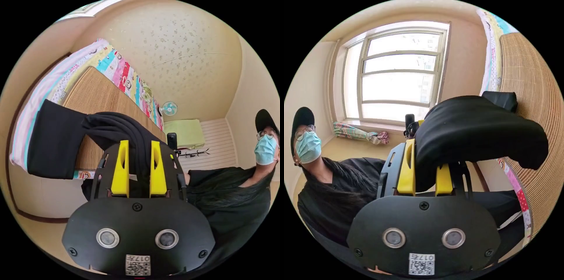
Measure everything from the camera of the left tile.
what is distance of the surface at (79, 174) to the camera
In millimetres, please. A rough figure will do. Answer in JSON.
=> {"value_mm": 327}
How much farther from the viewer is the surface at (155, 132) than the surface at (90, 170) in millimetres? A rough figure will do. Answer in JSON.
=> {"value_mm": 1014}
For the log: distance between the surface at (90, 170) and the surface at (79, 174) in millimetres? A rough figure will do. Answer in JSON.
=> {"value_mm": 64}
